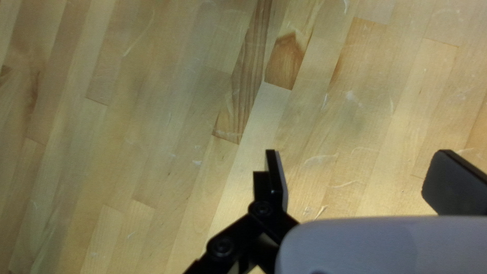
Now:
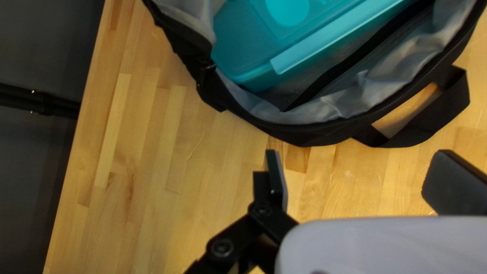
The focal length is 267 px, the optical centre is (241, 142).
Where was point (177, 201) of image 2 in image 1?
[103, 115]
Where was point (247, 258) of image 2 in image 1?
on the gripper
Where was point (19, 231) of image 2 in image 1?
out of view
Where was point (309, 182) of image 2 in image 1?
[295, 102]
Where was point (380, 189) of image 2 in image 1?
[390, 119]
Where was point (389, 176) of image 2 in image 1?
[404, 103]
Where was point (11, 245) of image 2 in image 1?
out of view
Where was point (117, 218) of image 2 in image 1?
[10, 132]
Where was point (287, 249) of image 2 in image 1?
on the gripper
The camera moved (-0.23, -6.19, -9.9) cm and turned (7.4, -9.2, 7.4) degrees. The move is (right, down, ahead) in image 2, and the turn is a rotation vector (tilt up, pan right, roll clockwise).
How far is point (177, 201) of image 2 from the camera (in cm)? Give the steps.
In image 1: (103, 115)
Lens distortion: small
With the camera's turn undone = (103, 115) rotated by (-7.4, 9.2, -7.4) degrees = (154, 164)
Shift in y = 164 − 201 = -37 px
Pixels from centre = 164 − 142 = 22 px
Depth = (focal length × move down − pixels from centre × move ahead) ÷ shift = (267 × (-6.19) − 22 × (-9.9)) ÷ (-37) = (-1652.73 − (-217.8)) ÷ (-37) = -1434.93 ÷ (-37) = 38.8 cm
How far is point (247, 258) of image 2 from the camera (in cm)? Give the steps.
In image 1: it moves with the camera, so can't triangulate
Depth by eye ≈ 10.0 cm
